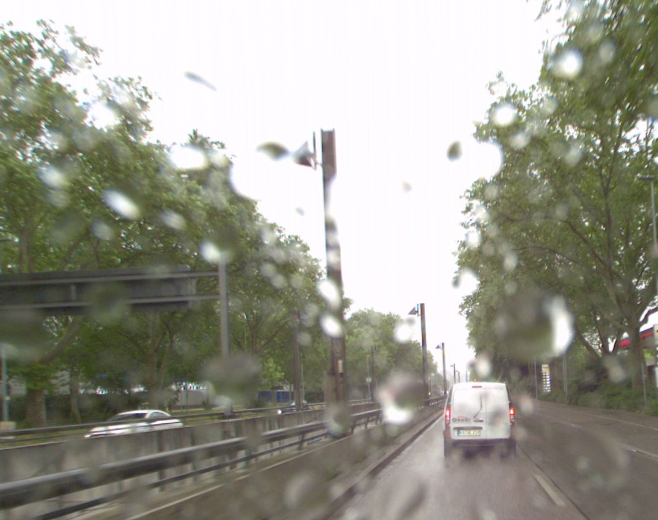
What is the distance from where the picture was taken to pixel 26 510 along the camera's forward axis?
14703mm

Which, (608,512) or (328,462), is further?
(328,462)

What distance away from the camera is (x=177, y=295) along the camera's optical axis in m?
27.6

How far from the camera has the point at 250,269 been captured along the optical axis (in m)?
50.0

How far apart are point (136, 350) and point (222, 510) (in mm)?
55808

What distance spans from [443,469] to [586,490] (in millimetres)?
4844

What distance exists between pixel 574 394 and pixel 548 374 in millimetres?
27657

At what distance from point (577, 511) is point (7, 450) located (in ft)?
41.7

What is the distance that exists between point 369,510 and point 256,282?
160ft

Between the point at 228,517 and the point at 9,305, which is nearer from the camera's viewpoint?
the point at 228,517

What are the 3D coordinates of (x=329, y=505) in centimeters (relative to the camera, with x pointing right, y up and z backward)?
(0, -314, -770)

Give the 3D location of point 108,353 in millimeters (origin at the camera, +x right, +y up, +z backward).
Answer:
(-15993, -7304, -49899)

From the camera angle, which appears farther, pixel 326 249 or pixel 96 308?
pixel 96 308

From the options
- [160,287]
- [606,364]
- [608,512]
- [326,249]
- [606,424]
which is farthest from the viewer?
[606,364]

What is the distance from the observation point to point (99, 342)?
4899 centimetres

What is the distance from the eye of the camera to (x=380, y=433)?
1579 centimetres

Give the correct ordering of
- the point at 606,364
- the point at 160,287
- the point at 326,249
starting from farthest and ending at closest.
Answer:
the point at 606,364 → the point at 160,287 → the point at 326,249

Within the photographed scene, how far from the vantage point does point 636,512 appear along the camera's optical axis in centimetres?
648

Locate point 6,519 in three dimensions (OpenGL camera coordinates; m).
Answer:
(-6.81, -5.61, -14.07)

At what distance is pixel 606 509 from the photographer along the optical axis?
6.82 metres

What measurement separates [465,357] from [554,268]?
116ft

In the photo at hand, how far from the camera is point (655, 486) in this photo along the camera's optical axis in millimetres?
8353

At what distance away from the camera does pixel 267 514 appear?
22.5ft
